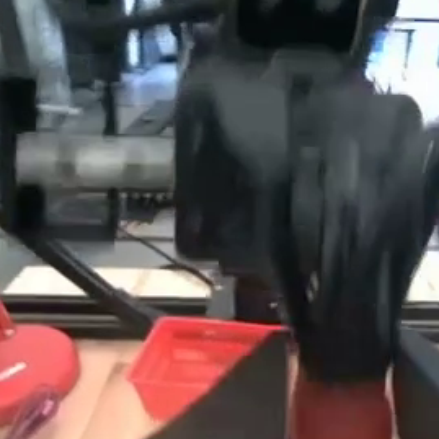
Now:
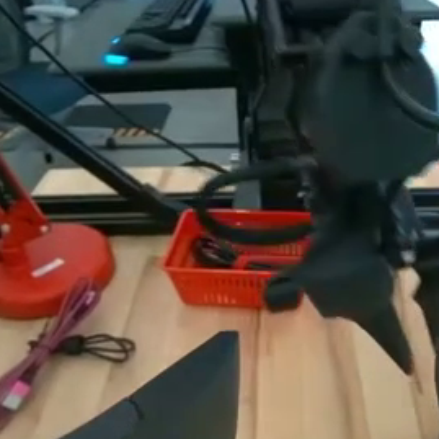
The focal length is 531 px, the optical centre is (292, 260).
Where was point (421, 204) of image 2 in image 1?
[395, 317]
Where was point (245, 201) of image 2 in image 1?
[219, 309]
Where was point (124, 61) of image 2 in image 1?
hidden
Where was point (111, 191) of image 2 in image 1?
[84, 294]
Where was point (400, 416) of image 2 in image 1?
out of view
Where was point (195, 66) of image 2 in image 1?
hidden
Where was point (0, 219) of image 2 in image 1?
out of view
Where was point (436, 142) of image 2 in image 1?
moved
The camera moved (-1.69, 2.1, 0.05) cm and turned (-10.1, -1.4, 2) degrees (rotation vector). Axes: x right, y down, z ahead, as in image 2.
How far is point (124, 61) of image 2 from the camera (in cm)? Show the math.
Match in image 1: hidden, so can't triangulate
Estimated depth ≈ 100.7 cm
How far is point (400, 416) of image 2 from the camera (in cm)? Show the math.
Match in image 1: out of view, so can't triangulate
Estimated depth ≈ 44.4 cm
